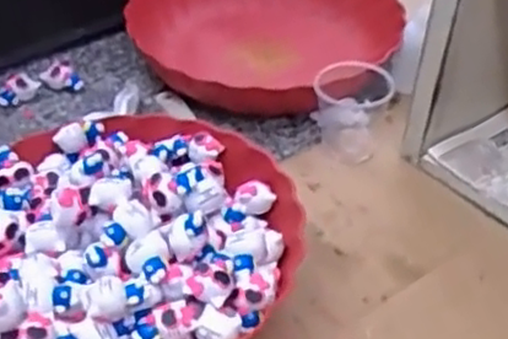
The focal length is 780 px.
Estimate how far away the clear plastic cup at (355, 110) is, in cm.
60.6
